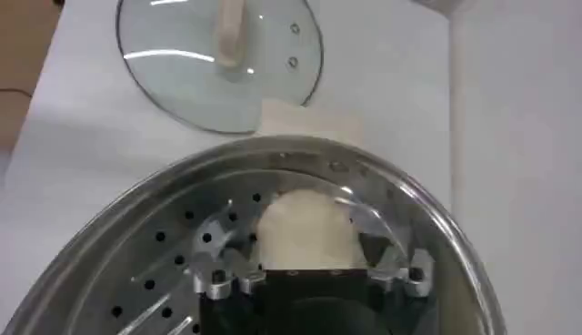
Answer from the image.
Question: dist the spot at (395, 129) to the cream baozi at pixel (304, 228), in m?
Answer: approximately 0.340 m

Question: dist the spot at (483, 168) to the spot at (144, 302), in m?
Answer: approximately 0.472 m

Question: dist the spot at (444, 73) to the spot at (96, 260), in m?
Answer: approximately 0.579 m

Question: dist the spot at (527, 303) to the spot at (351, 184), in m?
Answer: approximately 0.320 m

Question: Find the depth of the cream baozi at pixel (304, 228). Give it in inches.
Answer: approximately 7.6 in

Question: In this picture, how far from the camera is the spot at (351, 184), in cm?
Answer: approximately 22.2 cm

